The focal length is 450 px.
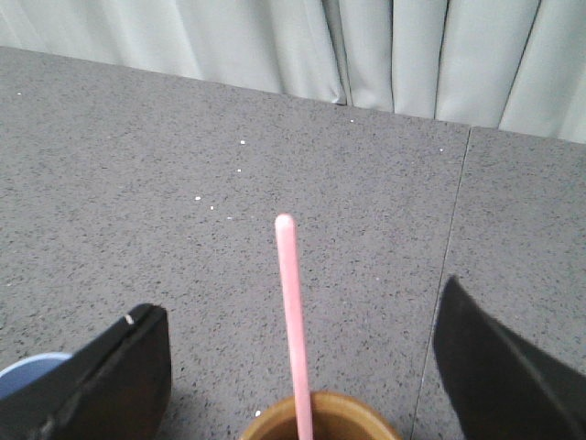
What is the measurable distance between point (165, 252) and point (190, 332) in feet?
0.29

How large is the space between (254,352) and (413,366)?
0.401ft

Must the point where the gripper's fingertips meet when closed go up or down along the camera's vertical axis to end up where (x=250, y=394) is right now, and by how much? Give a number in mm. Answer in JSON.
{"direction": "down", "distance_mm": 105}

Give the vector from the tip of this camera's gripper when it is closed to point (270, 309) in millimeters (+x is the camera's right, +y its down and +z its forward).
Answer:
(-19, 52, 265)

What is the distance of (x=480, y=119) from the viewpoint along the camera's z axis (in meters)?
0.52

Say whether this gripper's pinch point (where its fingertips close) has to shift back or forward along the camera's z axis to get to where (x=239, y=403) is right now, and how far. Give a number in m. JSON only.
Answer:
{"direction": "forward", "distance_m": 0.215}

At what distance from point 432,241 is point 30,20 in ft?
2.08

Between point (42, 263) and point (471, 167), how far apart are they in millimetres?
438

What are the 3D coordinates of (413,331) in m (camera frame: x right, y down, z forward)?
(0.098, 0.097, 0.361)

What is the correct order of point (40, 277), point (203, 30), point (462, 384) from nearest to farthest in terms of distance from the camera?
1. point (462, 384)
2. point (40, 277)
3. point (203, 30)

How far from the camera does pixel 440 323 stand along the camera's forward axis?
0.11 m

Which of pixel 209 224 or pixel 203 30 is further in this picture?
pixel 203 30

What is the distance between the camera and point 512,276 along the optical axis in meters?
0.39

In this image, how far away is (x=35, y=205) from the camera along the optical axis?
18.93 inches

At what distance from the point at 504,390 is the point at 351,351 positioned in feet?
0.93

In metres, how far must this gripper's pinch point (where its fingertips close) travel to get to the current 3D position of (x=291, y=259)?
0.05

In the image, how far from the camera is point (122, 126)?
563 mm

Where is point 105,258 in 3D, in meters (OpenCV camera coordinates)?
(-0.174, 0.047, 0.428)

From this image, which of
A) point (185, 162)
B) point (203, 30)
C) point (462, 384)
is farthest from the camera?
point (203, 30)

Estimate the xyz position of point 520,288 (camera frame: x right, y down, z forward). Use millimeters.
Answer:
(193, 66, 381)

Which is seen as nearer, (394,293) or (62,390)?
(62,390)

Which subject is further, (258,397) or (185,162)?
(185,162)

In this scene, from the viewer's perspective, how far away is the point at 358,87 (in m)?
0.54

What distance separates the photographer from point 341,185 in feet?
1.55

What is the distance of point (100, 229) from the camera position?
1.485ft

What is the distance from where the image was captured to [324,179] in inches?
18.92

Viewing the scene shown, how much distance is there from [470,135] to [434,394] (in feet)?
0.99
